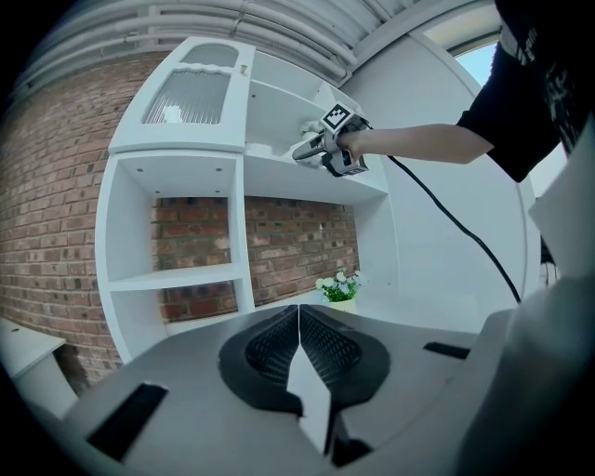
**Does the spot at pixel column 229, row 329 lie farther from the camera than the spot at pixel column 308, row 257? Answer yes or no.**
No

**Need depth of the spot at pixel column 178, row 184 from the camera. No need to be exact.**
Roughly 12 inches from the viewpoint.

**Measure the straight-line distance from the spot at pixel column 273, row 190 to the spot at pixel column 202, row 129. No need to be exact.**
12 inches or so.

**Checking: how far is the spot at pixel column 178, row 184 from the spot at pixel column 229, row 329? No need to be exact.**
My estimate is 16 inches.

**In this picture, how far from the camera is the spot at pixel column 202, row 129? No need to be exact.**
It's 8 inches away.

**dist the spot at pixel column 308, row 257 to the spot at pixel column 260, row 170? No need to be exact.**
Looks like 19 inches.

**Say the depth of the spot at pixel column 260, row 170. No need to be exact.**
14 inches or so.

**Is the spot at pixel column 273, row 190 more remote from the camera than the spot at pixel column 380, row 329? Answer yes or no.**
Yes

